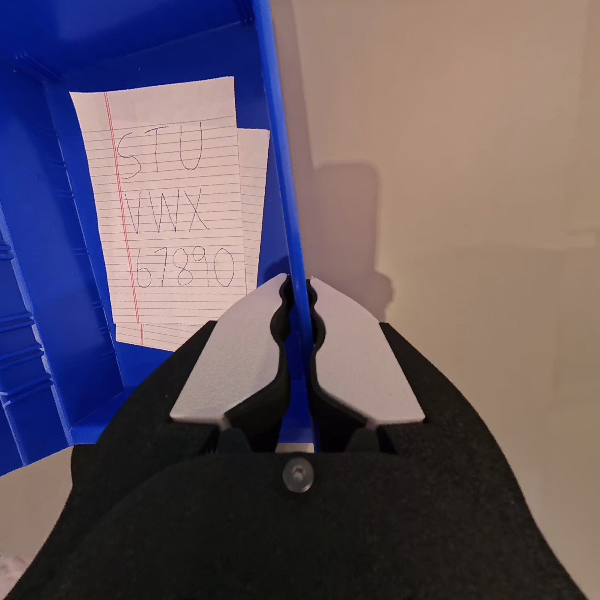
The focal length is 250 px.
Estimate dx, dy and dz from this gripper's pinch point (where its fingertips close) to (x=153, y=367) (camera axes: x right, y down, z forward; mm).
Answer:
(-130, 70, 82)

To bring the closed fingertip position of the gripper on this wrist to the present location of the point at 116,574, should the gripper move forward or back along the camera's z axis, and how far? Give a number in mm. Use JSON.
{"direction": "back", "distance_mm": 105}

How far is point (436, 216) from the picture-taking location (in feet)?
0.575

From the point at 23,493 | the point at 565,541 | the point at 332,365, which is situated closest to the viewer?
the point at 332,365

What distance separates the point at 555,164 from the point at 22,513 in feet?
2.003

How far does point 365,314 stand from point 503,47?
195 millimetres

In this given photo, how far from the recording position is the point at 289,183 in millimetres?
95

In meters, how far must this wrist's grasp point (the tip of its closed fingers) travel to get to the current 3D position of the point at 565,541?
0.304

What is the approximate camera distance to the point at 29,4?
146 millimetres

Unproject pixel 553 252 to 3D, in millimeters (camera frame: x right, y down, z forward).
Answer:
(170, -31, 169)

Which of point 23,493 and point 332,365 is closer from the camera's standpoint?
point 332,365

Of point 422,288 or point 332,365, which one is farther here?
point 422,288

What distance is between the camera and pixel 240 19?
0.163m

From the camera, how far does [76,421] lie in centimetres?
20.1

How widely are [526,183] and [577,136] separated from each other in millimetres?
37

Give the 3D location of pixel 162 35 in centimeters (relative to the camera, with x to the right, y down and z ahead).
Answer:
(-9.2, -17.8, 16.9)

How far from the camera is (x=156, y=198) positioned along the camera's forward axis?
0.649ft

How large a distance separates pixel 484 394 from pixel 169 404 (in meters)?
0.220

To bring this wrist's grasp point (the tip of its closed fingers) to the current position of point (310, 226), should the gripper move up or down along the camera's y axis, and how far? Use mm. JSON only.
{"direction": "up", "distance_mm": 45}

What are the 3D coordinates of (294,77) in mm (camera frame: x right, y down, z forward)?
(-4, -152, 172)

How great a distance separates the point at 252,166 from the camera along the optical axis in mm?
182

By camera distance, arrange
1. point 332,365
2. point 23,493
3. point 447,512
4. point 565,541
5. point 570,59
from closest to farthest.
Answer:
point 447,512, point 332,365, point 570,59, point 565,541, point 23,493

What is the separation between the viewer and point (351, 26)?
0.534 feet

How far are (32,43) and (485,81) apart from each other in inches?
11.53

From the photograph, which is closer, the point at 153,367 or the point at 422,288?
the point at 422,288

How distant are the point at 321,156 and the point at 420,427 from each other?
0.179 meters

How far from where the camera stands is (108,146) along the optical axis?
195mm
